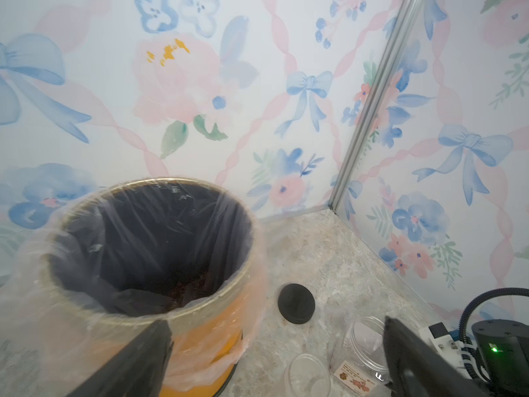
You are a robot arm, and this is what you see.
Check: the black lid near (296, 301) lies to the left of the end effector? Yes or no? No.
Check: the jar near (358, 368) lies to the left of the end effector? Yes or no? No.
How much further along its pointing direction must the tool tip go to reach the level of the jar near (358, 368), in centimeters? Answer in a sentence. For the fingertips to be even with the jar near (358, 368), the arm must advance 16.6 centimeters.
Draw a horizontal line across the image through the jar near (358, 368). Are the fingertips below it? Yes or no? No.
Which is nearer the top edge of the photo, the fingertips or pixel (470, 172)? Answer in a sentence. Pixel (470, 172) is nearer the top of the photo than the fingertips.
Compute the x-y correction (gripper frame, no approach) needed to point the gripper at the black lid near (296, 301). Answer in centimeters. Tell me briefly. It's 4.3 centimeters to the right and 33.4 centimeters down.
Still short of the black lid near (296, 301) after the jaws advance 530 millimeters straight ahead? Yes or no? No.
